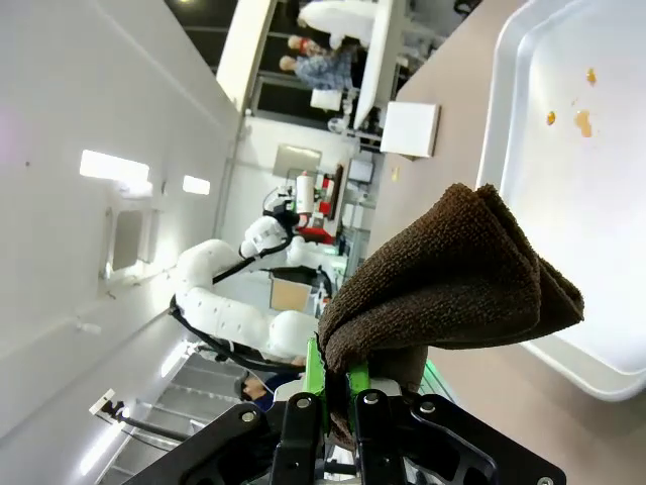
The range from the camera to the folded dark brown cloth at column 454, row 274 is 0.3 feet.
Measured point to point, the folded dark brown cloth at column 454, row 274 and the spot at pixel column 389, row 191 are 3.1 feet apart.
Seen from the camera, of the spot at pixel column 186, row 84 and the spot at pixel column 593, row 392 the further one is the spot at pixel column 186, row 84.
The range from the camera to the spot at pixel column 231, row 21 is 15.2 feet.
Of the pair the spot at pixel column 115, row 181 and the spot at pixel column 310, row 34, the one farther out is the spot at pixel column 310, row 34.
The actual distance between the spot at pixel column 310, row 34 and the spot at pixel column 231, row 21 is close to 4.8 feet.
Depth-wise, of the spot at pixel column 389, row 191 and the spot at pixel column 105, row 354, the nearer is the spot at pixel column 389, row 191.
